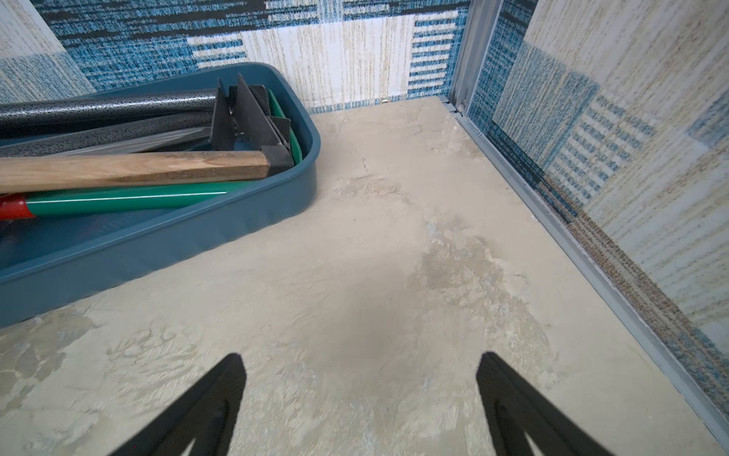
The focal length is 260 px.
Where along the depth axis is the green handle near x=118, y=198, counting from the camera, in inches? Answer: 9 inches
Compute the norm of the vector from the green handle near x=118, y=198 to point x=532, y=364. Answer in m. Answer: 0.38 meters
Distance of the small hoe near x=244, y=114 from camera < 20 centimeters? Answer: no
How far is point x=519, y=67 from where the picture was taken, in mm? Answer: 347 millimeters
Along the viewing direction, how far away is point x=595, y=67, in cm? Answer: 26 centimeters
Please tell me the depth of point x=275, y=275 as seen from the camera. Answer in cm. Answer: 25 centimeters
